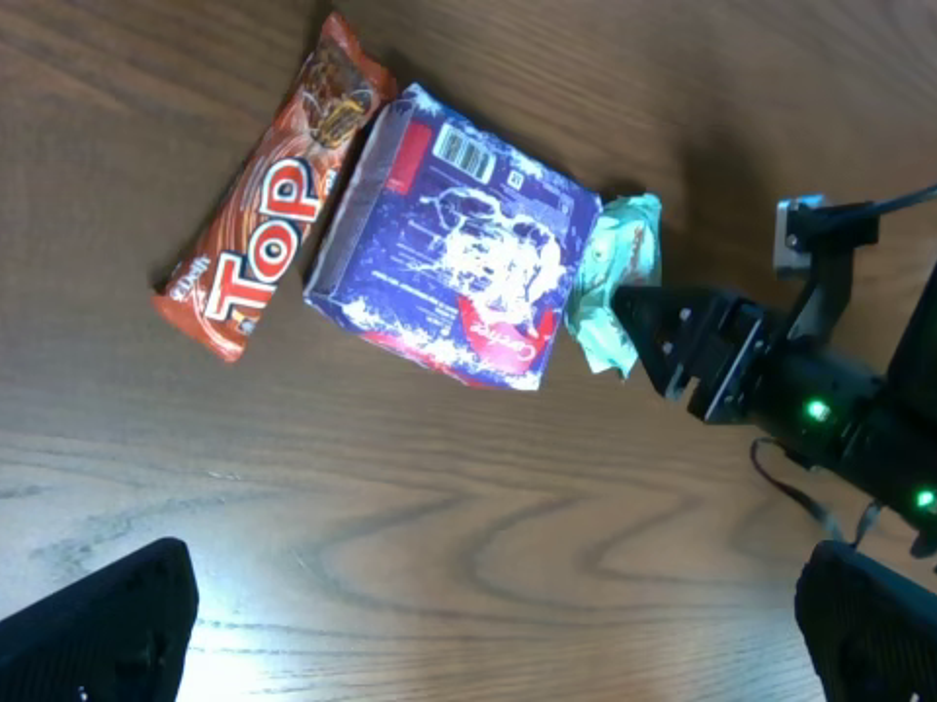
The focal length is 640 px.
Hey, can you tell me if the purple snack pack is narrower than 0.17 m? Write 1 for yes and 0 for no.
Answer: 1
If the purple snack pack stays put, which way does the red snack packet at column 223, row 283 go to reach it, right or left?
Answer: Right.
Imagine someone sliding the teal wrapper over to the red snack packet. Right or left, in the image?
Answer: Left.
